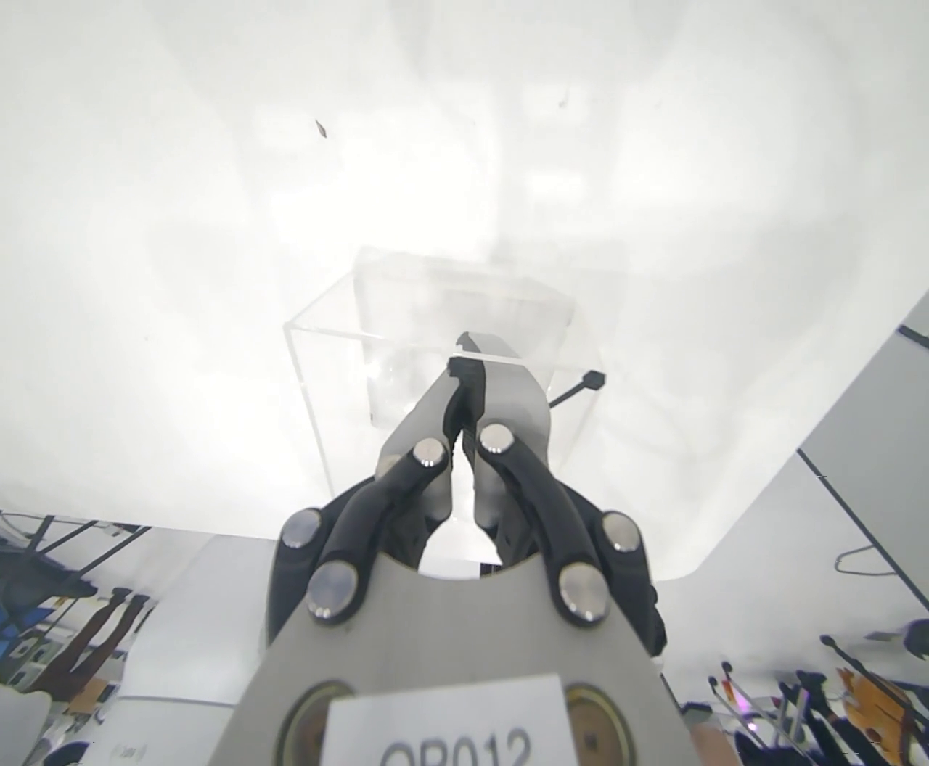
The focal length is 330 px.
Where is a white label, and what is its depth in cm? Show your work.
Position in the image: (514, 722)
Edges: (327, 720), (567, 720)
Apparent span = 567 - 327 = 240 px
Physical span ≈ 3.3 cm
Distance = focal length × physical span / apparent span = 330 × 3.3 / 240 = 4.5 cm
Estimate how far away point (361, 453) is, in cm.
19.2
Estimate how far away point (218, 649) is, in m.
0.403
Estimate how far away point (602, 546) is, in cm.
6.8
